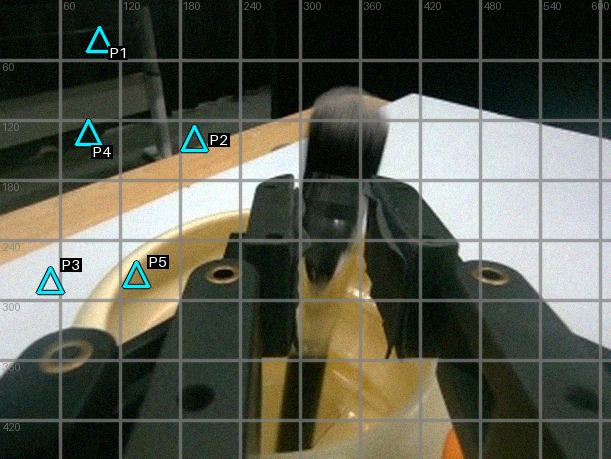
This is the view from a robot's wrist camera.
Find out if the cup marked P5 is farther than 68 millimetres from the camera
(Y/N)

Y

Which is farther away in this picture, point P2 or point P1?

point P2

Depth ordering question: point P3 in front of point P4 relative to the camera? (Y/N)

Y

